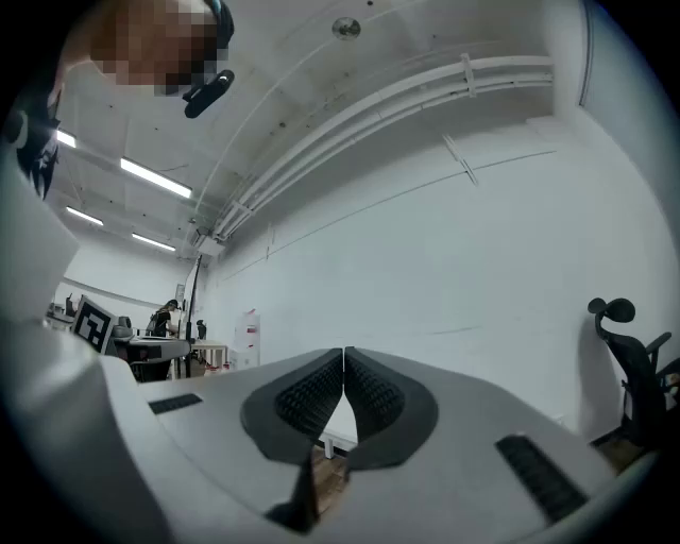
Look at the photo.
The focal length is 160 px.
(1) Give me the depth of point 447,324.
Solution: Roughly 0.82 m.
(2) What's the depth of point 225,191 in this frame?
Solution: Roughly 2.62 m.
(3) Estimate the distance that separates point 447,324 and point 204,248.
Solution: Roughly 4.63 m.
